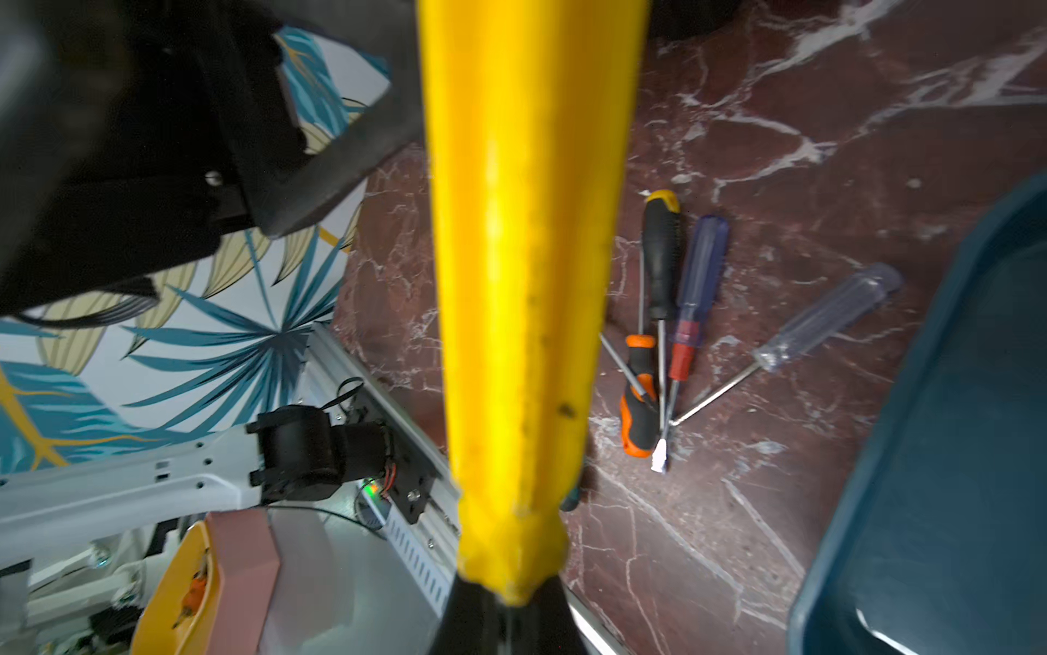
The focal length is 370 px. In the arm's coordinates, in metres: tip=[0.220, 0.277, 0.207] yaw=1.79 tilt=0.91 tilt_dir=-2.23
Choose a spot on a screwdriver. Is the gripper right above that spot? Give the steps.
Screwdriver: pixel (870, 285)
Going straight down, the gripper lands at: (703, 450)
Offset right in the picture ≈ 0.091 m
Offset up in the picture ≈ 0.087 m
Picture right, in the arm's axes = (cos(yaw), sin(yaw)) = (cos(1.79), sin(1.79)) = (-0.217, 0.976)
Picture up, in the arm's axes = (-sin(yaw), cos(yaw)) = (-0.976, -0.217)
Move = offset right × picture right + offset up × picture up = 0.091 × (-0.217, 0.976) + 0.087 × (-0.976, -0.217) = (-0.105, 0.070) m
New position = tip + move = (0.220, 0.277) + (-0.105, 0.070) = (0.115, 0.347) m
Distance to move = √((-0.105)² + 0.070²) = 0.126 m
Lined up (within 0.02 m)? 0.126 ≥ 0.02, so no
